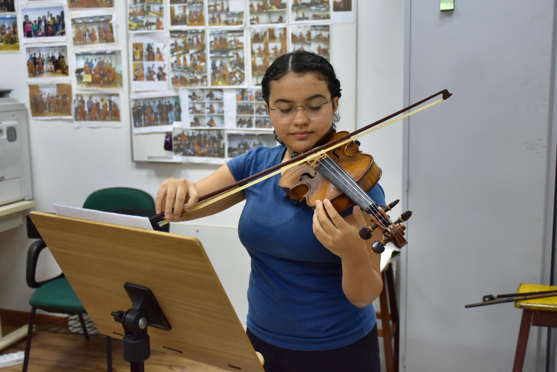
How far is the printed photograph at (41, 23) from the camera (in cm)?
277.3
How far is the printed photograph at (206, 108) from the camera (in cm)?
255.9
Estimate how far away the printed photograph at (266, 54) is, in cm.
240.8
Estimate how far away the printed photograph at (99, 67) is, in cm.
270.5
